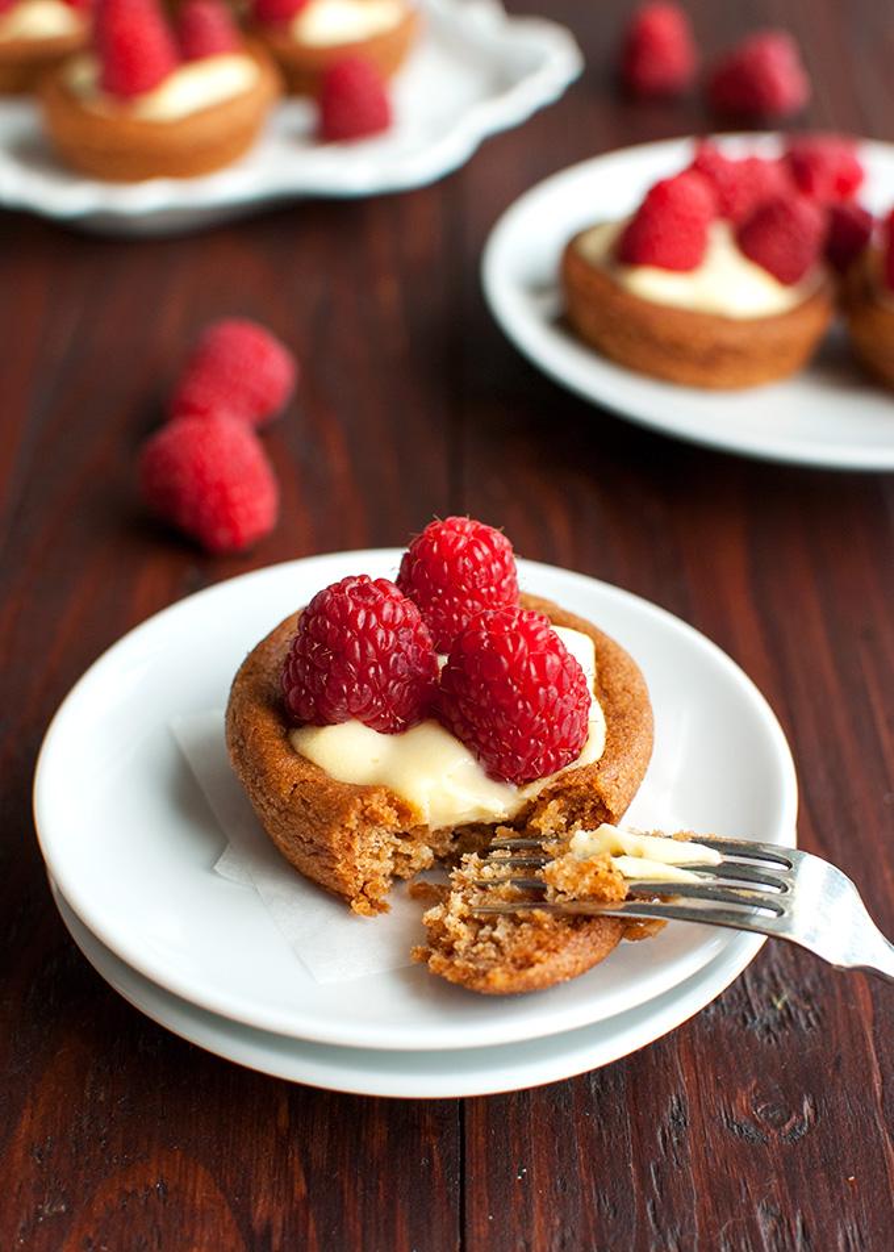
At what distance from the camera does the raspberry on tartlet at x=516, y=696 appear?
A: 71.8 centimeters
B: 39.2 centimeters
B
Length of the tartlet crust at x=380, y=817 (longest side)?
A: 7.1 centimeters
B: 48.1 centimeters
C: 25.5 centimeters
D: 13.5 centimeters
A
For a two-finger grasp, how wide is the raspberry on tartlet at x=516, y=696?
2.6 centimeters
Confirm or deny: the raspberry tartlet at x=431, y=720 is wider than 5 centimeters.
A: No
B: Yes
B
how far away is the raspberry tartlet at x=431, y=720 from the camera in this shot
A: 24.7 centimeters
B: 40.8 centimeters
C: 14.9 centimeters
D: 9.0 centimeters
B
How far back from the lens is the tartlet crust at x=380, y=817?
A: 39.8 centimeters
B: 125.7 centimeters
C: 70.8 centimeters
A
